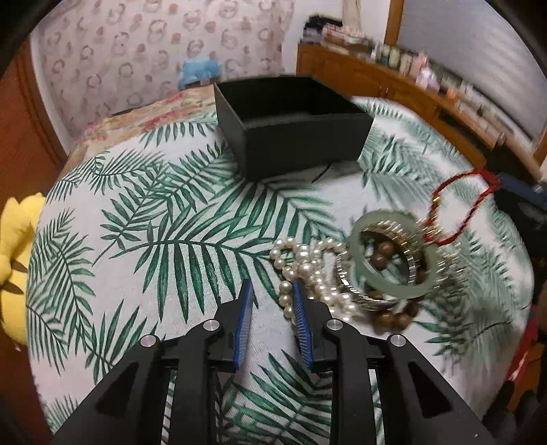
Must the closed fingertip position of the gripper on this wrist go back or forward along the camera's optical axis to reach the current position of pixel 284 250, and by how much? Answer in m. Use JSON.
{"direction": "forward", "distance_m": 0.020}

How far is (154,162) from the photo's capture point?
0.201m

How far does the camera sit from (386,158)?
222 millimetres

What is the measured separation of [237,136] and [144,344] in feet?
0.515

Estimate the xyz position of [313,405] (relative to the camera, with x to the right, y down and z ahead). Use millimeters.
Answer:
(24, 104, 94)

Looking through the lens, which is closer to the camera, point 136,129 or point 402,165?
point 402,165

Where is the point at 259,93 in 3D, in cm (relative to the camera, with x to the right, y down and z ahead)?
(-1.8, -17.8, 22.6)

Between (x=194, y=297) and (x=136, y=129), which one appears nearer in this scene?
(x=194, y=297)

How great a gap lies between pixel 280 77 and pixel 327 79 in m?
1.734

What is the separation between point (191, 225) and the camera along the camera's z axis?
15.8 centimetres

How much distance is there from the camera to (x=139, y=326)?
0.370ft

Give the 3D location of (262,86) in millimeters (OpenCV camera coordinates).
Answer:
(-14, -185, 219)

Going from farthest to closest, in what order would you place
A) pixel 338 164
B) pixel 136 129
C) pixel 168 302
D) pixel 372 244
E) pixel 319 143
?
pixel 136 129 > pixel 338 164 > pixel 319 143 > pixel 372 244 > pixel 168 302

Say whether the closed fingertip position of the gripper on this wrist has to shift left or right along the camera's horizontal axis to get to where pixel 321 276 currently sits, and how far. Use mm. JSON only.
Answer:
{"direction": "right", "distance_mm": 32}

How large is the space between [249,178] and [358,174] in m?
0.111

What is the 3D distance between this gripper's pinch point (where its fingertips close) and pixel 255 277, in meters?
0.015

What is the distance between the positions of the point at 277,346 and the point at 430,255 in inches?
4.90

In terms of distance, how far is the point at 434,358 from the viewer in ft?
0.341

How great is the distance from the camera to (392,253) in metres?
0.139

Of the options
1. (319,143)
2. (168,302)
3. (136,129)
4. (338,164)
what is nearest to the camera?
(168,302)

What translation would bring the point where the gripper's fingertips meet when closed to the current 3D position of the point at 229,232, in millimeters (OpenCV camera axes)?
(-33, -35, 26)

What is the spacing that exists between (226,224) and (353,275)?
0.101m

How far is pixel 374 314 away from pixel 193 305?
0.121 metres

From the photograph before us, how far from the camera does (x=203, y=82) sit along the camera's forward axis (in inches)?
54.27

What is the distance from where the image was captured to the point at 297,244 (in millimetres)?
150

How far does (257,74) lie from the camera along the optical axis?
63.54 inches
